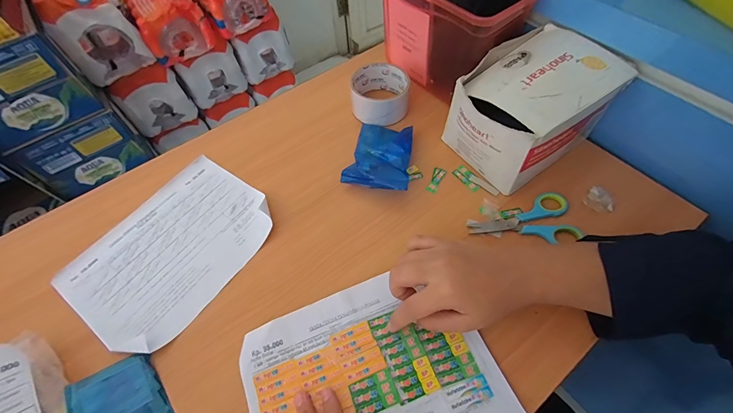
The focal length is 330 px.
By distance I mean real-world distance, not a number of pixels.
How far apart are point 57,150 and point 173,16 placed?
51.4 centimetres

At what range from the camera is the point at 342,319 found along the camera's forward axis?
327mm

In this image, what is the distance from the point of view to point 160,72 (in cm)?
108.4

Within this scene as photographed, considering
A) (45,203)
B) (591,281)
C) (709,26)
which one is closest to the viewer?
(591,281)

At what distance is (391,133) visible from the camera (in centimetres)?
44.7

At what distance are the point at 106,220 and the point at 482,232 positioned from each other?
1.717ft

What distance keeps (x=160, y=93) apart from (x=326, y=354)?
1.168 meters

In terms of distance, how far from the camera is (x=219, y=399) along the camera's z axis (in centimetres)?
30.7

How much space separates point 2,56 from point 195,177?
0.777 m

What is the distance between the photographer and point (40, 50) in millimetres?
810

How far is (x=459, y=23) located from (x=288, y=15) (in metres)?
1.474

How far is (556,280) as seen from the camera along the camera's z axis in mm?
288

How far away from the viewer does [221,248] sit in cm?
38.2

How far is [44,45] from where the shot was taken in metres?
0.812

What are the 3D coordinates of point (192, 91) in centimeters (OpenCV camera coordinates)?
(-62.7, -41.4, 120.4)

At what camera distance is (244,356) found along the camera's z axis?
31.3 cm

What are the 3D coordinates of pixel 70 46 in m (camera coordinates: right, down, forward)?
(-0.812, -0.439, 0.917)

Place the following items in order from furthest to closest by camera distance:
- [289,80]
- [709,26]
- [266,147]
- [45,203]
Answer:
[289,80] → [45,203] → [266,147] → [709,26]

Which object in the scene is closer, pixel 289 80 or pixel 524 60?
pixel 524 60

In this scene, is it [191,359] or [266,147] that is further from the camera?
[266,147]

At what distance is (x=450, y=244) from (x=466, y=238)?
80 millimetres

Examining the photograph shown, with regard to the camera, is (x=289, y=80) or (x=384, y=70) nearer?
(x=384, y=70)

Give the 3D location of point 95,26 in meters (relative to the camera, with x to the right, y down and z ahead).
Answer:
(-0.746, -0.494, 0.918)
